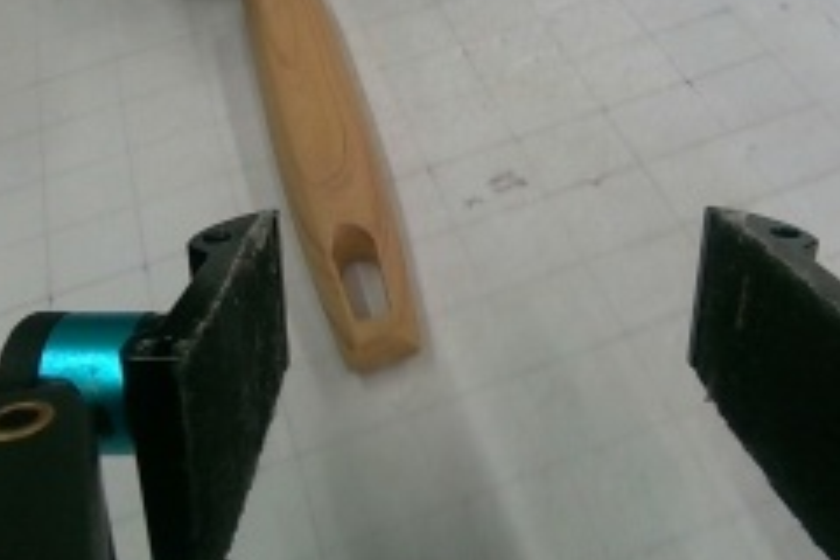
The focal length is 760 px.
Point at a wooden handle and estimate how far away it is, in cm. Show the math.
Location: (334, 173)
Opposite edges: (280, 175), (379, 151)
Span in pixels = sqrt((379 - 280)^2 + (175 - 151)^2) = 102 px
True span: about 2.3 cm
Distance = focal length * true span / span in pixels = 760 * 2.3 / 102 = 17.1 cm
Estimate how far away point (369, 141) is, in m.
0.177
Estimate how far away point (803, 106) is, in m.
0.185
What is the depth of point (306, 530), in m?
0.143
